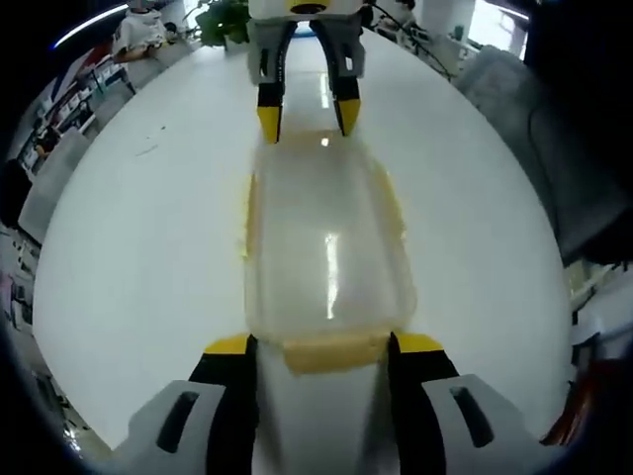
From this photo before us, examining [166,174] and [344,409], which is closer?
[344,409]

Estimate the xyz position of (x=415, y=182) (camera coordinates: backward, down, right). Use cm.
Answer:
(-18.2, -5.2, 8.9)

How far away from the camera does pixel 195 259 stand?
150 mm

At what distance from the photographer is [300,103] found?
0.816ft

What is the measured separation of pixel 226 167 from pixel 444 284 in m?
0.230

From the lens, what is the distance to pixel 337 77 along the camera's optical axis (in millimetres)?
144

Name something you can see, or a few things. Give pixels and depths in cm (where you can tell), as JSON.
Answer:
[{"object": "clear plastic container", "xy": [326, 246]}, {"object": "end latch", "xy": [332, 353], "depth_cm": 12.0}, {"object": "potted plant", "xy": [222, 22]}, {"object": "dark chair", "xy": [554, 128]}, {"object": "round white table", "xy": [128, 257]}]

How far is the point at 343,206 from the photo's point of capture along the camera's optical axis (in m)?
0.169

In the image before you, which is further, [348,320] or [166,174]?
[166,174]

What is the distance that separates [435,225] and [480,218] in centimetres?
6.0

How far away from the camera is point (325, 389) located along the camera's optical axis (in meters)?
0.110

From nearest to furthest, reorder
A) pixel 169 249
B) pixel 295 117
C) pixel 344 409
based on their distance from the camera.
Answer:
pixel 344 409, pixel 169 249, pixel 295 117

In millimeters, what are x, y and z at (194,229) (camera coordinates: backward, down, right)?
(-163, -7, -115)

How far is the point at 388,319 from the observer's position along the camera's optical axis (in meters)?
0.129

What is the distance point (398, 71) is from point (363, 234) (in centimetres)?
42.2

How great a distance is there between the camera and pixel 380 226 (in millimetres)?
161

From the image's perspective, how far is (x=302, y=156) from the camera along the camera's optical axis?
0.195m

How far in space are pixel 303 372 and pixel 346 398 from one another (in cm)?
3.4
